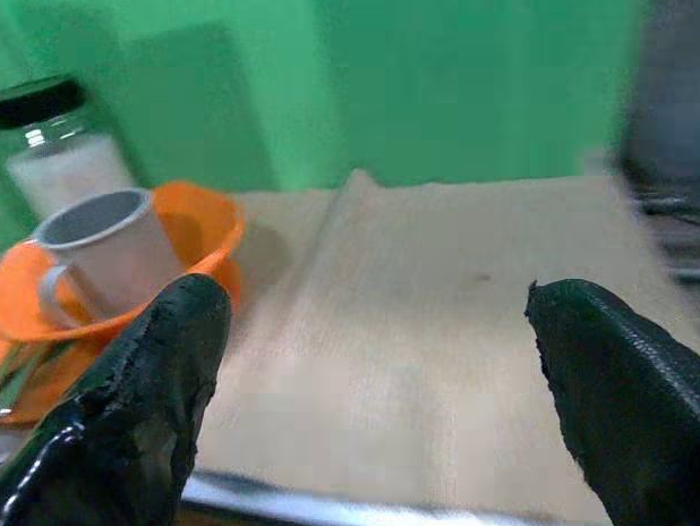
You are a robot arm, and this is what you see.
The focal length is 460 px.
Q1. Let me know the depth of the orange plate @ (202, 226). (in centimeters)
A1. 38.2 cm

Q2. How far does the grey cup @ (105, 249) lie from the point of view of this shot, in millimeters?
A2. 306 mm

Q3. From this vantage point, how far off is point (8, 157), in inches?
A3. 17.9 in

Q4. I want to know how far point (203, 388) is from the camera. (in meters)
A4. 0.083 m

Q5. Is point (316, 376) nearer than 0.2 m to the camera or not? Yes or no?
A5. No

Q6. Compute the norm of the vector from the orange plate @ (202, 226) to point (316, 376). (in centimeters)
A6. 17.9 cm

